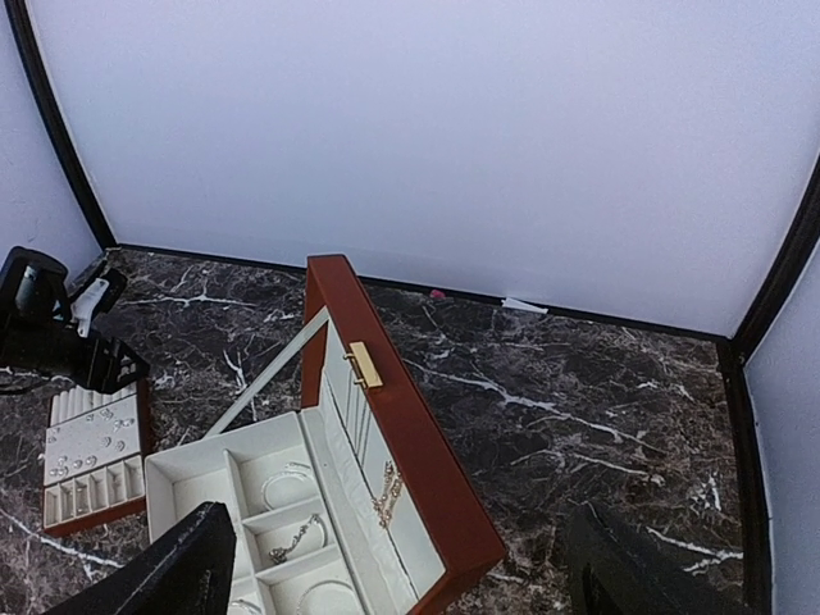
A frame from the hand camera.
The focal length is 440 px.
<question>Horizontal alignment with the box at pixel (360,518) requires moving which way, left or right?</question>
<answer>Hmm, left.</answer>
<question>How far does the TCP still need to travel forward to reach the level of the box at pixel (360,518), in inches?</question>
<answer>Looks like 5.9 inches.</answer>
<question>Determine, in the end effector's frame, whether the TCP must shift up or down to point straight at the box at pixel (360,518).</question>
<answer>Shift down.</answer>
